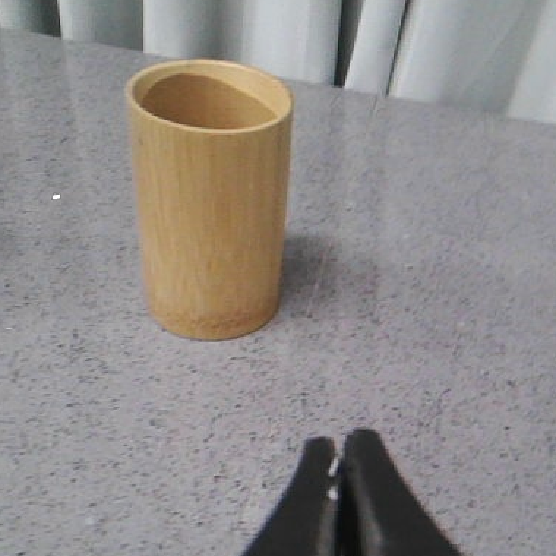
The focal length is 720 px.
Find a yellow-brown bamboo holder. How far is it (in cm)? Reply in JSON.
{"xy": [204, 185], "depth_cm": 33.7}
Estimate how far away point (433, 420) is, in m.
0.376
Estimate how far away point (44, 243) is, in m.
0.454
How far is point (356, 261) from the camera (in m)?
0.479
